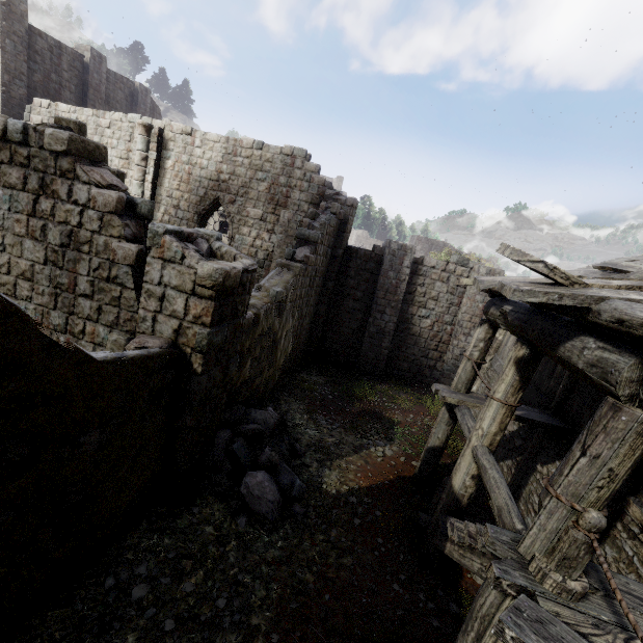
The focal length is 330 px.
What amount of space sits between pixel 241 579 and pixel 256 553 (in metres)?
0.50

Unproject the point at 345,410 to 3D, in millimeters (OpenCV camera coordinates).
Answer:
(841, 3105, 11613)

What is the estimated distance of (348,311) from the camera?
1609 cm

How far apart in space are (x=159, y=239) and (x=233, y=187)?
36.5 ft

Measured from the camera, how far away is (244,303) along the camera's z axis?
6.37 metres

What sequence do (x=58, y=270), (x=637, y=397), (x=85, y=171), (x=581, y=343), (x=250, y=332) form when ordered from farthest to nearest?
(x=250, y=332)
(x=58, y=270)
(x=85, y=171)
(x=581, y=343)
(x=637, y=397)

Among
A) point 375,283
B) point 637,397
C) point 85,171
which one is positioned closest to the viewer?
point 637,397

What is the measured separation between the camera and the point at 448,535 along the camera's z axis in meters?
5.35

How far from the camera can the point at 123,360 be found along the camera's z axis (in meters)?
4.26

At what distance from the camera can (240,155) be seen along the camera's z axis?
48.9 ft

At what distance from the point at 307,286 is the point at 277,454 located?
634 cm

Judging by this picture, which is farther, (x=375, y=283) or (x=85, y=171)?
(x=375, y=283)

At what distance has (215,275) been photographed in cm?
516

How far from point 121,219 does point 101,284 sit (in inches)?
49.2

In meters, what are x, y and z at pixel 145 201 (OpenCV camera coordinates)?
(-3.25, -2.24, 6.15)

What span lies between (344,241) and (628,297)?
11.9 m

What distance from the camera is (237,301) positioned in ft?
19.8

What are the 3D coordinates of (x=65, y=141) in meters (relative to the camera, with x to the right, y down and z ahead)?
(-4.41, -3.11, 5.72)

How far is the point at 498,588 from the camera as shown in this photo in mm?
3071

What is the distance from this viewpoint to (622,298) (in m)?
3.34

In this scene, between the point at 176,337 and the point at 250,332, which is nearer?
the point at 176,337

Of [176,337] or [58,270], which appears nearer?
[176,337]

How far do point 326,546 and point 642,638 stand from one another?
4690mm
